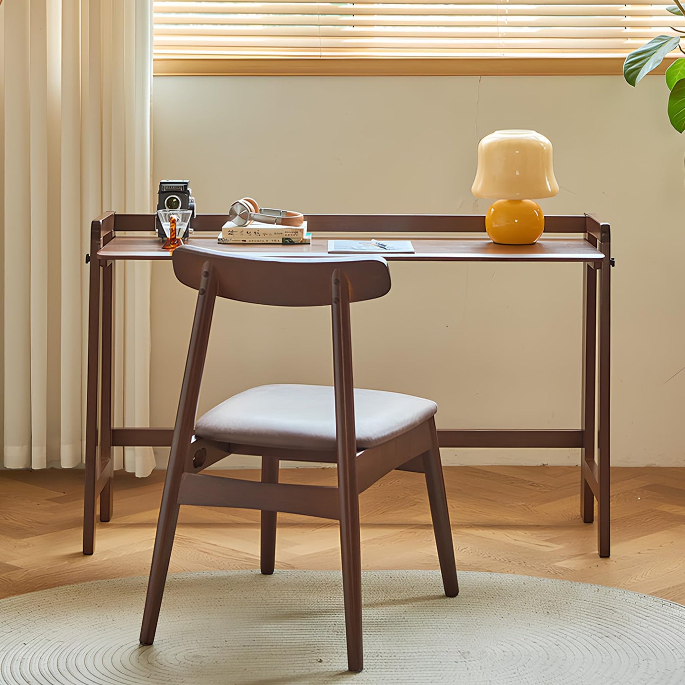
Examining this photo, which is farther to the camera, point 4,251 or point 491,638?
point 4,251

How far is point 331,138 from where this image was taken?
5.36 m

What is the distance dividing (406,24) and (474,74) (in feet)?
0.85

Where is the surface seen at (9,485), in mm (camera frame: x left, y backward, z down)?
(975, -5169, 419)

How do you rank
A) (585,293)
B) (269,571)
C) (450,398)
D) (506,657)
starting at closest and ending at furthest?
(506,657) < (269,571) < (585,293) < (450,398)

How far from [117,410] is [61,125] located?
854 millimetres

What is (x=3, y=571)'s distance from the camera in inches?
156

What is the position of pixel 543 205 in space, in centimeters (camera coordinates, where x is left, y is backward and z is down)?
(-62, -543, -42)

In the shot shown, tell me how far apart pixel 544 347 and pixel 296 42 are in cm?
122

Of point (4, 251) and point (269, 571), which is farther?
point (4, 251)

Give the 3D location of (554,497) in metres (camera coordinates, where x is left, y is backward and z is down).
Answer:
(-0.61, -5.07, 0.44)

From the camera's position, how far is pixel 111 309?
4536 millimetres

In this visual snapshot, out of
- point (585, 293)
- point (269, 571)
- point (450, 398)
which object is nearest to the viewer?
point (269, 571)

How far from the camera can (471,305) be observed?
18.1 ft

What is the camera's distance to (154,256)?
403cm

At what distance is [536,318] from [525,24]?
91 cm

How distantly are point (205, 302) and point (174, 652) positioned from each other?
25.9 inches

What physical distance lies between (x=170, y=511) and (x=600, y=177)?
2.57m

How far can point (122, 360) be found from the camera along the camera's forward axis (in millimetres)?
5199

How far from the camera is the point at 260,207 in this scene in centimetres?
542

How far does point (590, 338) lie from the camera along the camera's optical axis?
4643 millimetres

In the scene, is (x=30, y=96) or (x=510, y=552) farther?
(x=30, y=96)

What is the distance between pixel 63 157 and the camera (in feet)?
16.5
